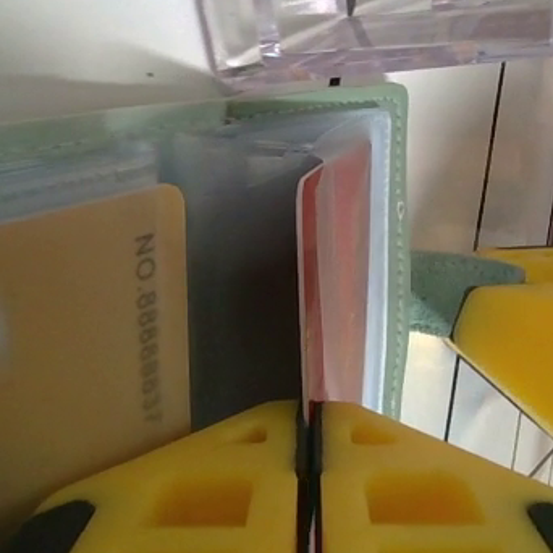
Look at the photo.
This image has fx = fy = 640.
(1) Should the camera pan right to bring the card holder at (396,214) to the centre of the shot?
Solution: Yes
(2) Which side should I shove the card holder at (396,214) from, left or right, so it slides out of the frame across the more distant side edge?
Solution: Right
